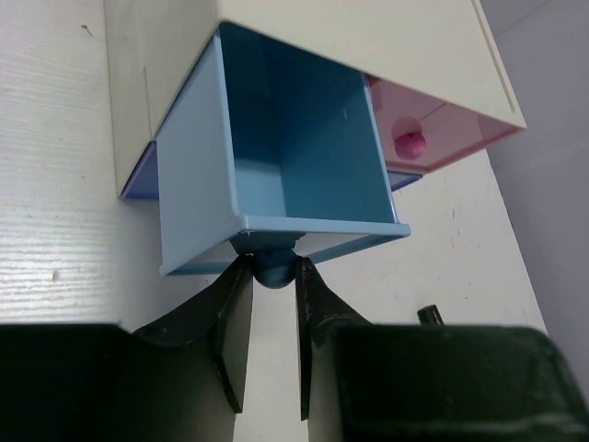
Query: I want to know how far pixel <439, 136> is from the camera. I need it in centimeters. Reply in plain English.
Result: The camera is separated from pixel <439, 136> by 23.2 cm.
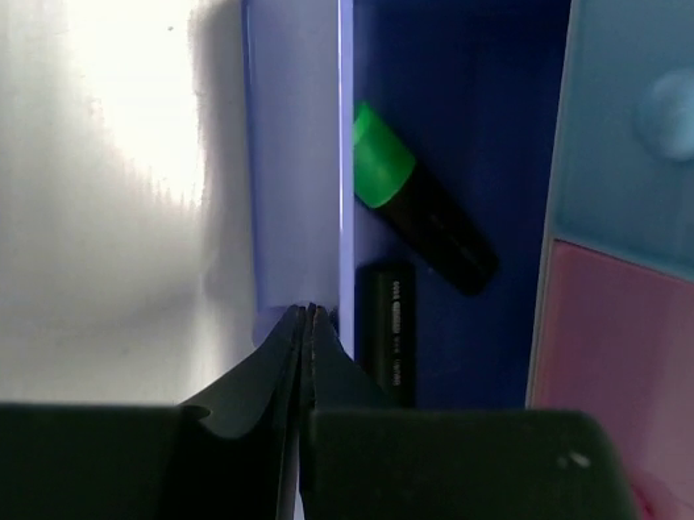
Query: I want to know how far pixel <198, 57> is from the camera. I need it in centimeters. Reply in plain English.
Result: The camera is separated from pixel <198, 57> by 17.2 cm.
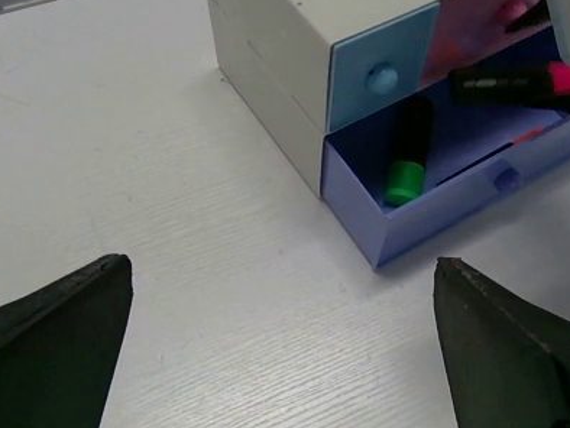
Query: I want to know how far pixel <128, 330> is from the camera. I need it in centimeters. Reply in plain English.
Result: The camera is separated from pixel <128, 330> by 39.0 cm.
